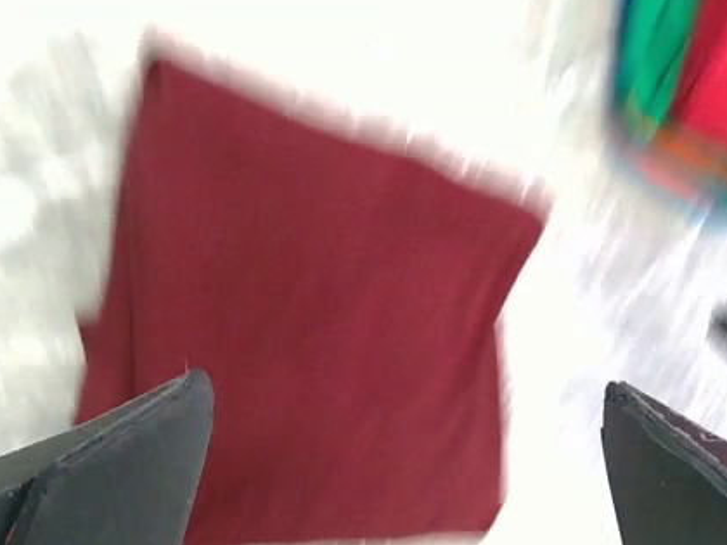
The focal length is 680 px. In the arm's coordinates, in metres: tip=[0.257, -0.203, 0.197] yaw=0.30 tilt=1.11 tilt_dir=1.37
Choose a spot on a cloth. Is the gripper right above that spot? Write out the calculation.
Cloth: pixel (298, 262)
Where the gripper would land: (115, 360)
Offset right in the image ≈ 0.085 m
Offset up in the image ≈ 0.047 m
Image right, in the arm's axes = (cos(yaw), sin(yaw)) = (cos(0.30), sin(0.30)) = (0.955, 0.296)
Image up, in the arm's axes = (-sin(yaw), cos(yaw)) = (-0.296, 0.955)
Move = offset right × image right + offset up × image up = 0.085 × (0.955, 0.296) + 0.047 × (-0.296, 0.955) = (0.067, 0.070) m
New position = tip + move = (0.257, -0.203) + (0.067, 0.070) = (0.324, -0.133) m
Distance to move = √(0.067² + 0.070²) = 0.097 m
Lined up (within 0.02 m)? 0.097 ≥ 0.02, so no
